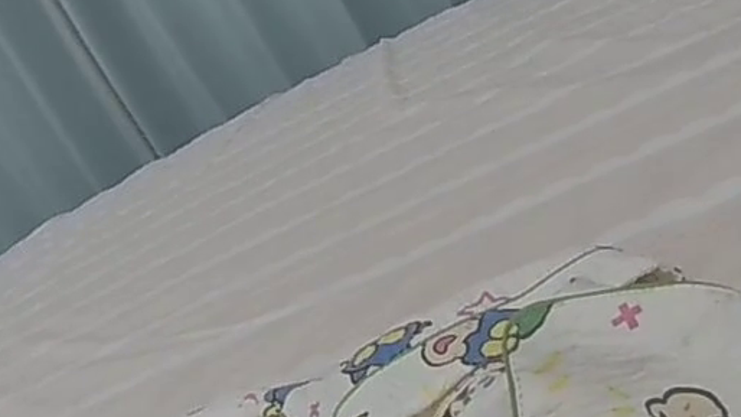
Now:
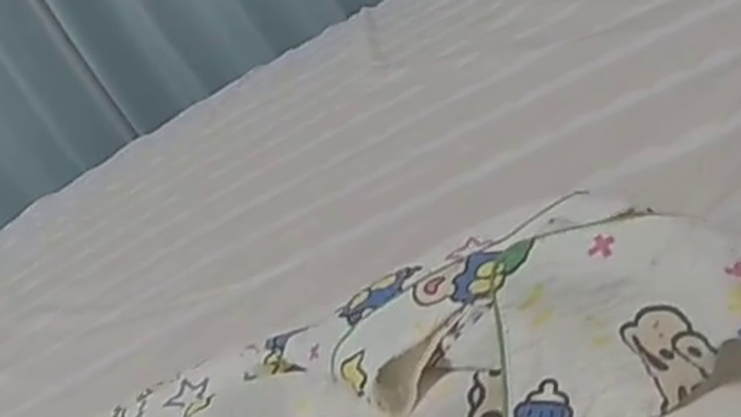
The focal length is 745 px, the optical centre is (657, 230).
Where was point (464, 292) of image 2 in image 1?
[476, 353]
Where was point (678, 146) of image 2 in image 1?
[707, 199]
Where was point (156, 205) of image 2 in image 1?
[165, 233]
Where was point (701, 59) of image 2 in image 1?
[731, 106]
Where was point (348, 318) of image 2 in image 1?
[352, 374]
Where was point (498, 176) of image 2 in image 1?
[515, 224]
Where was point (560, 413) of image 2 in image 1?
out of view
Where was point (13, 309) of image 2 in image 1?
[17, 332]
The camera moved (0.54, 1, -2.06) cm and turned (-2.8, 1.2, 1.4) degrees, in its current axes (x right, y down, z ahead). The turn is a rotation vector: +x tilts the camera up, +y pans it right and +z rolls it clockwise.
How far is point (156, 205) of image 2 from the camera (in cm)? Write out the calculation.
Same point in image 1: (165, 233)
Lens distortion: too large to triangulate
Depth by eye ≈ 73.7 cm
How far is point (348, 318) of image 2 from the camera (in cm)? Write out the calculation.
Same point in image 1: (352, 374)
Lens distortion: too large to triangulate
Depth by eye ≈ 30.4 cm
